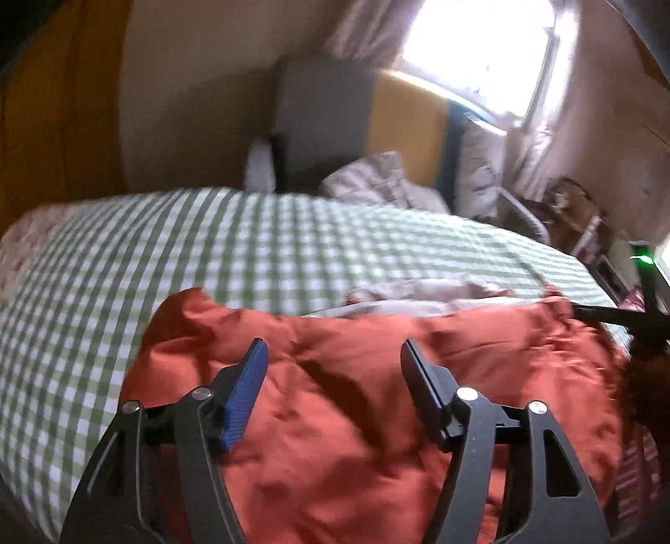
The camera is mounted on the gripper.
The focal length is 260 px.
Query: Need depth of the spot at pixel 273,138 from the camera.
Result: About 30.9 in.
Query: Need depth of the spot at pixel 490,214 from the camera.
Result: About 45.3 in.
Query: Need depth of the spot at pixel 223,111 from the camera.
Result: About 35.5 in.
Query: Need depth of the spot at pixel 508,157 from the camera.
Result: About 58.0 in.
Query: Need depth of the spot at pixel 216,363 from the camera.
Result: About 5.5 in.
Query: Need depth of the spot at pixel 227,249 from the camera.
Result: About 12.1 in.
